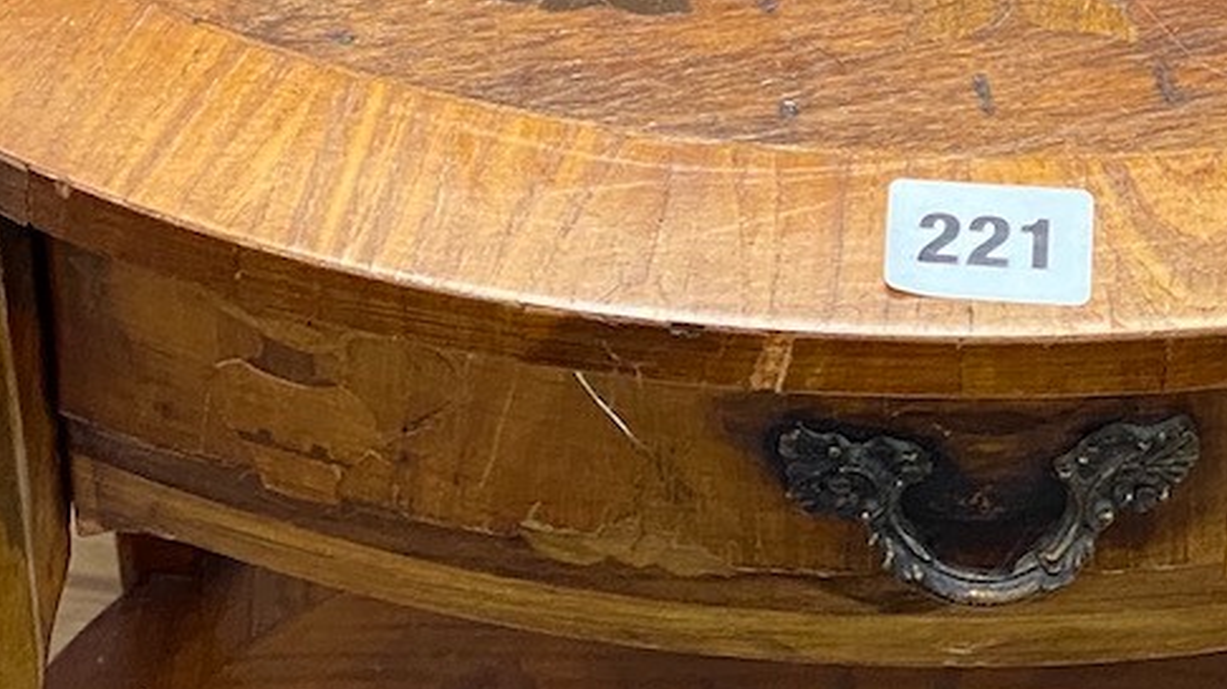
Find the depth of the drawer front. In inches, please. Round it. Number only. 44
Measure the ornate brass drawer handle at (x=930, y=475) to the surface at (x=152, y=18), straight line. In inches, please. Round it. Number only. 6
Straight-line distance, the drawer front at (x=824, y=586) to the surface at (x=407, y=230)? In inches, please. Round it. Number only. 5
